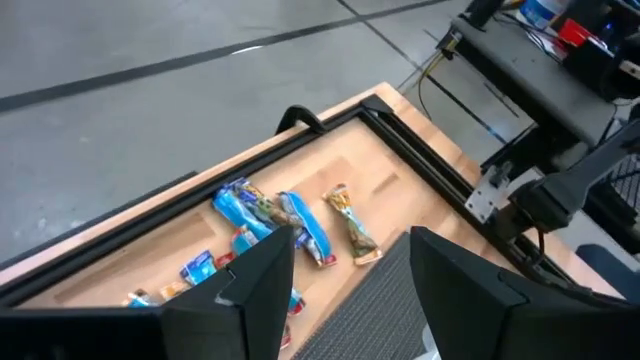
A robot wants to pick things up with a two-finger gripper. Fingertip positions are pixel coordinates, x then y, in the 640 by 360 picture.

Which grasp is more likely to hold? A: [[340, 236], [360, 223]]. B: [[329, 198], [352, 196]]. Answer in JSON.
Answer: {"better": "A", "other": "off_balance"}

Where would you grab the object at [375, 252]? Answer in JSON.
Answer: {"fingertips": [[331, 231], [367, 221]]}

